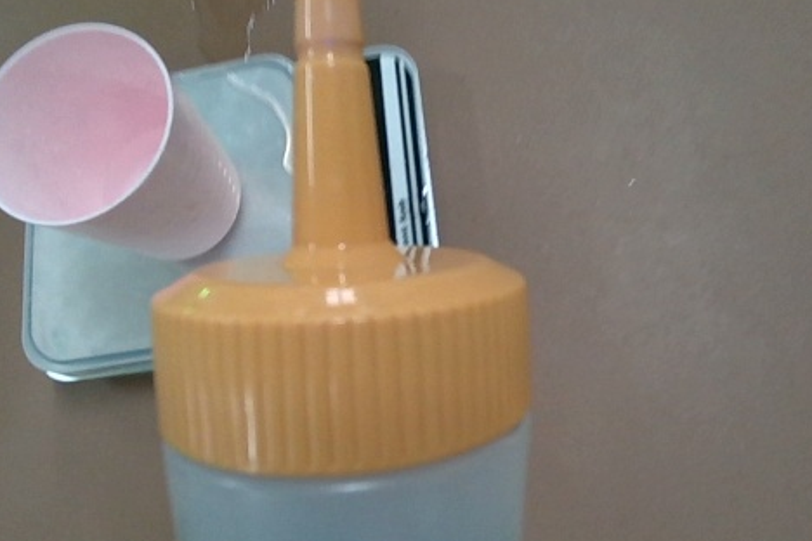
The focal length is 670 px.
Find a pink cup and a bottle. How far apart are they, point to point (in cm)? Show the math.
Pink cup: at (89, 146), depth ≈ 28.6 cm
Bottle: at (344, 380), depth ≈ 7.1 cm
Difference in the image plane ≈ 15.6 cm
Depth difference = 28.6 − 7.1 = 21.5 cm
Distance = √(difference in the image plane² + depth difference²) = √(15.6² + 21.5²) = 26.6 cm
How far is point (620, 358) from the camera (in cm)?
30.9
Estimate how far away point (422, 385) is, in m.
0.07
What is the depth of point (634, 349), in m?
0.31
